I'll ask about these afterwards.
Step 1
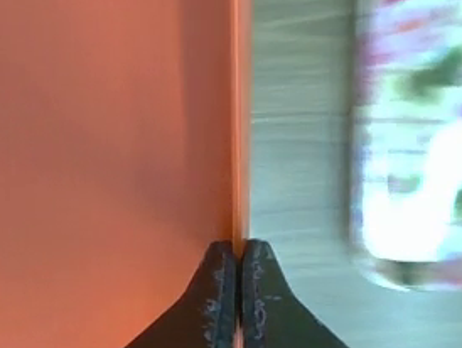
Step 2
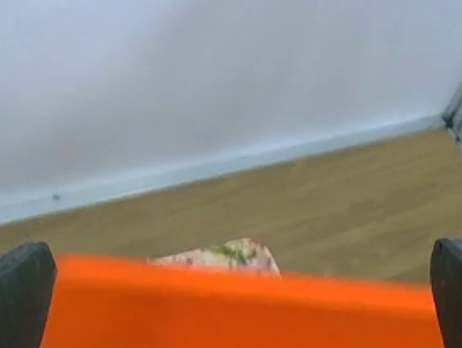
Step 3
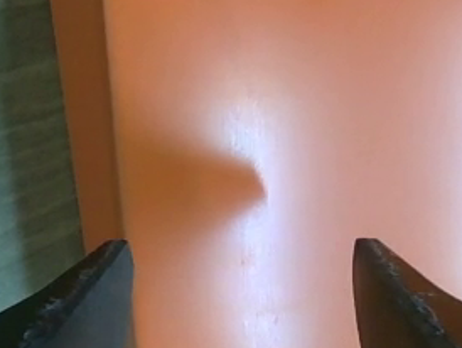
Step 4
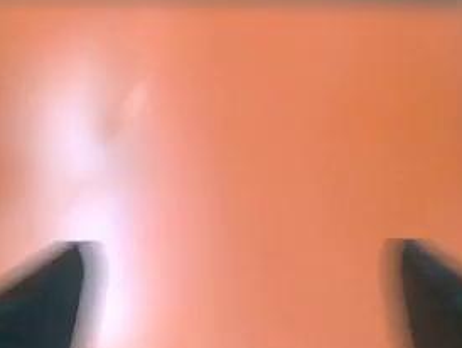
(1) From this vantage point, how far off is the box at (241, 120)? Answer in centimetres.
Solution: Around 26.9 cm.
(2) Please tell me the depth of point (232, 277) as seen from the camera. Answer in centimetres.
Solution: 27.3 cm or so.
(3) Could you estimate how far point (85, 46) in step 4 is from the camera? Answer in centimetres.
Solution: Roughly 23.2 cm from the viewpoint.
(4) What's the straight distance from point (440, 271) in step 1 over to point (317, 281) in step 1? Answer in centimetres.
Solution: Roughly 6.3 cm.
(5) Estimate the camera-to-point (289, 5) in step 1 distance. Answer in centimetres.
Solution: Estimated at 30.5 cm.
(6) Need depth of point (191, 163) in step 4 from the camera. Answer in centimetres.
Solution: Its depth is about 25.8 cm.
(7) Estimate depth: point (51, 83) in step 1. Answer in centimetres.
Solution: Roughly 15.7 cm.
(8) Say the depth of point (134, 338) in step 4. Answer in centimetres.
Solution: That's 25.1 cm.
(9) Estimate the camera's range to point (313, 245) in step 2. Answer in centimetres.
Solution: I'd estimate 83.7 cm.
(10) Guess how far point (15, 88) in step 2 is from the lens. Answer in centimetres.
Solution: About 65.3 cm from the camera.
